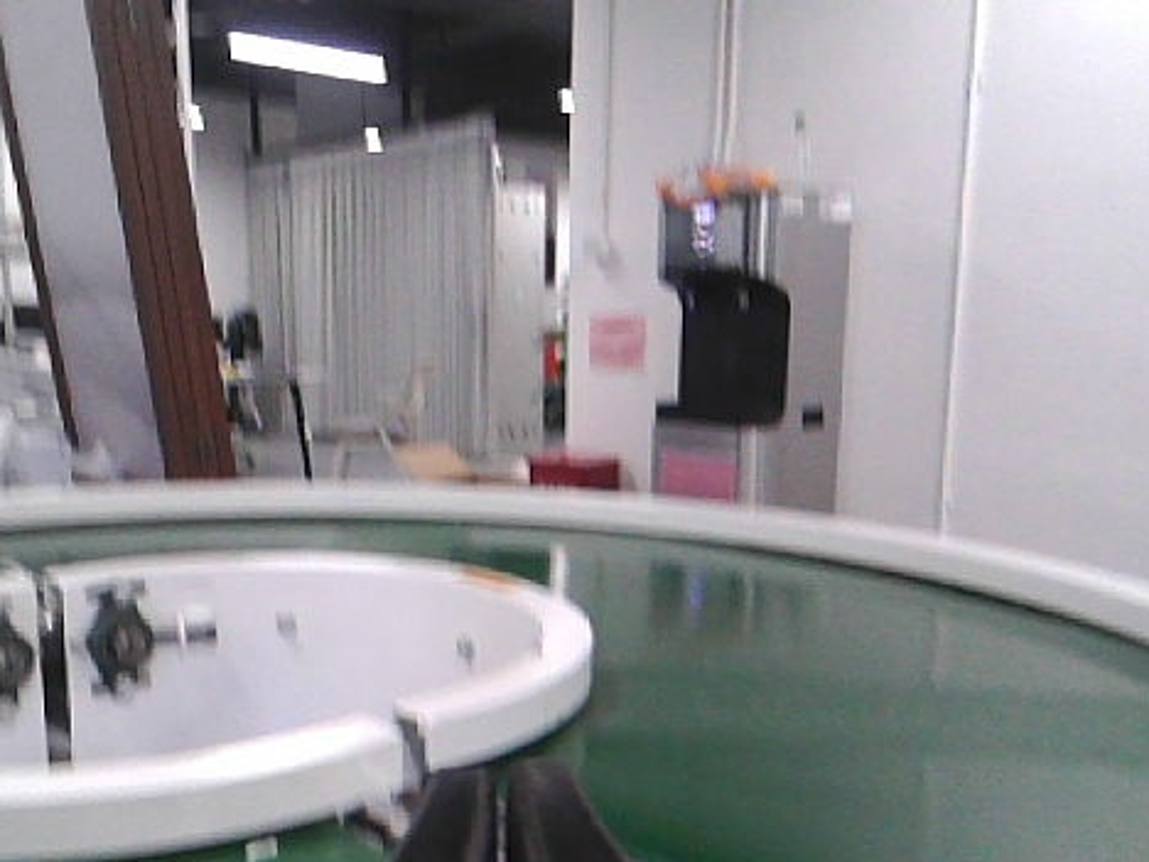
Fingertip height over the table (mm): 226
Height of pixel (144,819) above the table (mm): 20
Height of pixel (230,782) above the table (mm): 33
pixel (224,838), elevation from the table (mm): 0
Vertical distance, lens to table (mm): 279
